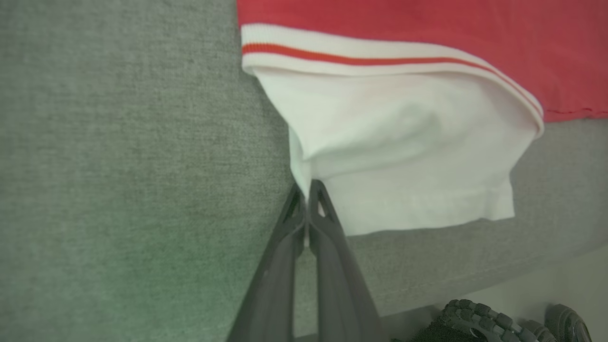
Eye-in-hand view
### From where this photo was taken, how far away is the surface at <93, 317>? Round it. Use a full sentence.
The surface at <93, 317> sits 8 centimetres from the camera.

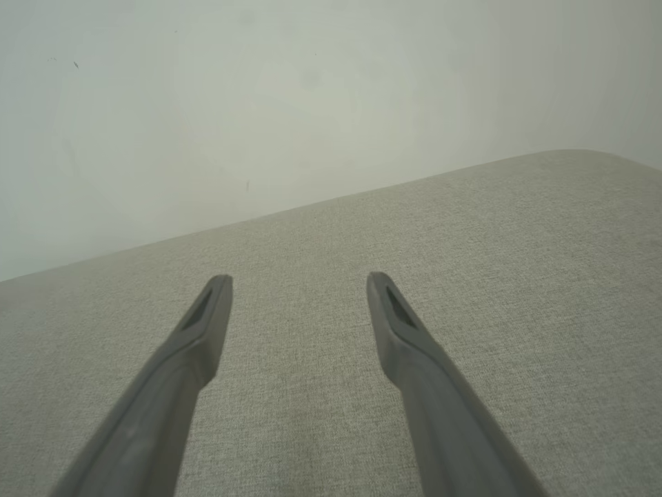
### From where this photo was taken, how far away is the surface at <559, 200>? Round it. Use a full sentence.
The surface at <559, 200> sits 32 centimetres from the camera.

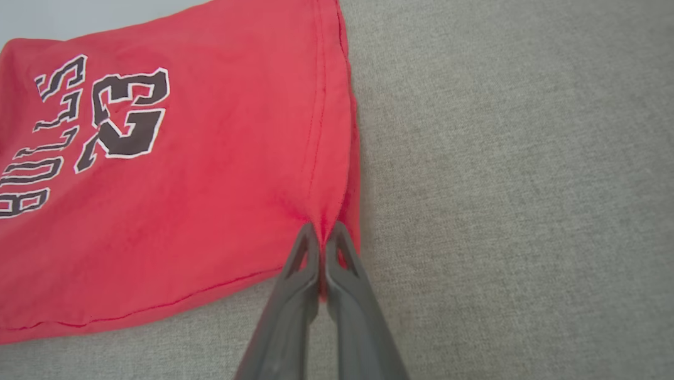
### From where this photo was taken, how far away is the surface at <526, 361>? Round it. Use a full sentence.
The surface at <526, 361> sits 11 centimetres from the camera.

